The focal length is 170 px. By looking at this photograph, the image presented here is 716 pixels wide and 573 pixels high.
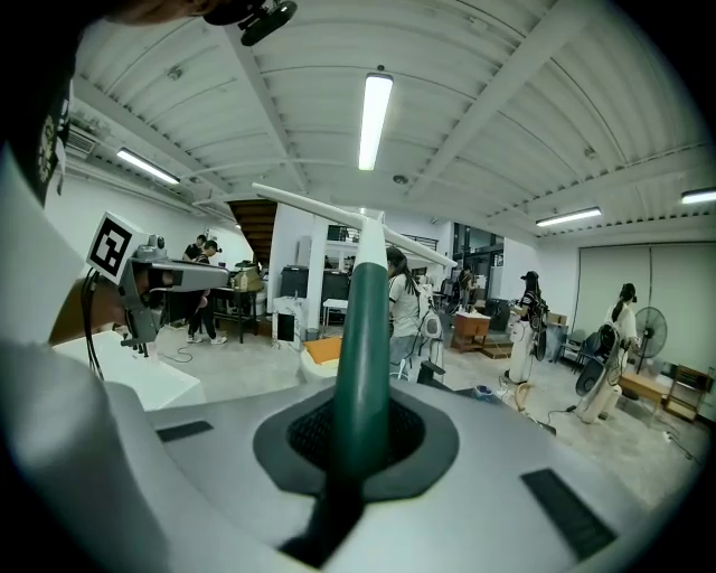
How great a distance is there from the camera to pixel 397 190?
2820 mm

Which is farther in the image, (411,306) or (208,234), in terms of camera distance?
(208,234)

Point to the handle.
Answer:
[364, 337]

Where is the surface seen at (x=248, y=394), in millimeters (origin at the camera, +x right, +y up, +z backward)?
(-1167, -1094, -1413)

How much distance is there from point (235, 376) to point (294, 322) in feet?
3.68

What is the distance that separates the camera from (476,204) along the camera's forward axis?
8.817 ft

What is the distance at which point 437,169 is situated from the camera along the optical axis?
1.75 m

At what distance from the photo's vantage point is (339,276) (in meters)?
3.23

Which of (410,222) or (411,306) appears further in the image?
(410,222)

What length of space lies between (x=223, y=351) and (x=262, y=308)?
1.29 m

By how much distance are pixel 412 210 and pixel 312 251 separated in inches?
80.93

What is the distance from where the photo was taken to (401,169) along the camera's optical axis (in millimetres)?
2156

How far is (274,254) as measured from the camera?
3054 mm

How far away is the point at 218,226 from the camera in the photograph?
13.479 ft

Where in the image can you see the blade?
(326, 209)

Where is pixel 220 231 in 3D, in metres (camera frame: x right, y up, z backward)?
(-4.333, 1.834, -4.221)

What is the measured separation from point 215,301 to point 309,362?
2619mm

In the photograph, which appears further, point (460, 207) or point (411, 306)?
point (460, 207)

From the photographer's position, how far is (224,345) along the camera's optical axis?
7.345 ft
